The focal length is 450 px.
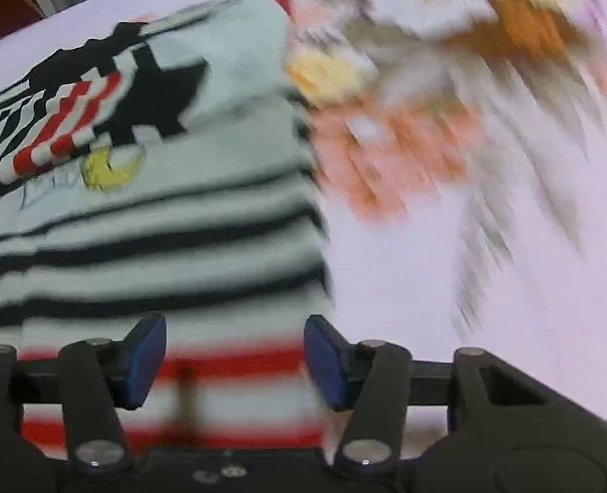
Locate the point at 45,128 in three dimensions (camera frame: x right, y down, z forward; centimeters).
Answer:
(-23.4, -10.7, 35.5)

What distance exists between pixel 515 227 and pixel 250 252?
5.47 inches

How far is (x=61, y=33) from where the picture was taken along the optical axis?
55.3cm

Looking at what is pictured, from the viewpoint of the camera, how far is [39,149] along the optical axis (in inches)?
12.79

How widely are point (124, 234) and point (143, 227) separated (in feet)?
0.042

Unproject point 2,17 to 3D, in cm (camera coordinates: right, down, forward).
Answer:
(-123.6, -96.1, 140.3)

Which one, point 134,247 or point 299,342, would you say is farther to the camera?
point 134,247

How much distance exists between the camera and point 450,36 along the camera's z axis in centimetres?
32.5

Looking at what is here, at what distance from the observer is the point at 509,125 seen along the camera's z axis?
9.99 inches

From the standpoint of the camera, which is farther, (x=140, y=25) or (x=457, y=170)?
(x=140, y=25)

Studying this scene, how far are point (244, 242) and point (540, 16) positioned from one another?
1.052 ft

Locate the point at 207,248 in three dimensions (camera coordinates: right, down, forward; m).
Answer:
(-0.052, 0.001, 0.241)

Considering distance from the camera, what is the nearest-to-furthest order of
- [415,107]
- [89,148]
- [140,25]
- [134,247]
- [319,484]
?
[319,484]
[134,247]
[415,107]
[89,148]
[140,25]

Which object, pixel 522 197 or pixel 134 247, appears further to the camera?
pixel 134 247

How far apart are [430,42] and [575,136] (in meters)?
0.145

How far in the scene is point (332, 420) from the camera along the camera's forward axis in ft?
0.567

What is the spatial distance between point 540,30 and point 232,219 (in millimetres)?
296

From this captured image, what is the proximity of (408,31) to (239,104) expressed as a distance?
15.8cm

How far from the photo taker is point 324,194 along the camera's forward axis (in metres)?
0.253

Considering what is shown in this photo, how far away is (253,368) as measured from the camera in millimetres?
195

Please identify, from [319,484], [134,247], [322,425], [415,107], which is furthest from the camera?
[415,107]

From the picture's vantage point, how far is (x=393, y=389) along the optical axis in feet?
0.270

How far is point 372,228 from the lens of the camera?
0.763ft
